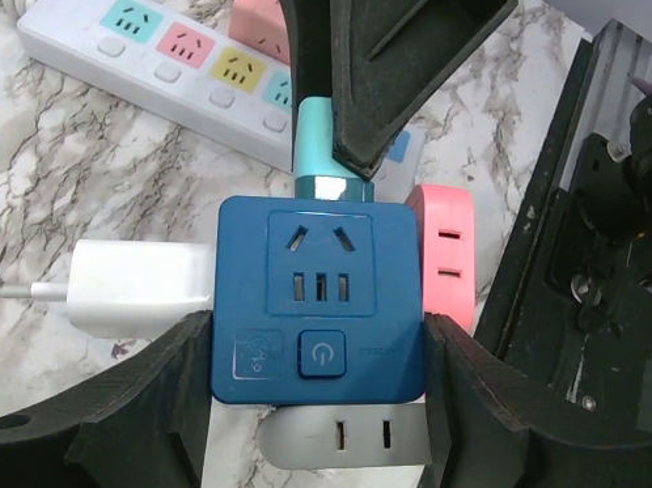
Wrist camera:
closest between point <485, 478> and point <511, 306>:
point <485, 478>
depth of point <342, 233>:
5.9 inches
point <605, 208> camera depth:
17.3 inches
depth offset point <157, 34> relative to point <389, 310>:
9.7 inches
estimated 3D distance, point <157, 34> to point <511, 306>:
13.7 inches
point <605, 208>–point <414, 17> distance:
13.5 inches
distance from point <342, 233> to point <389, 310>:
1.0 inches
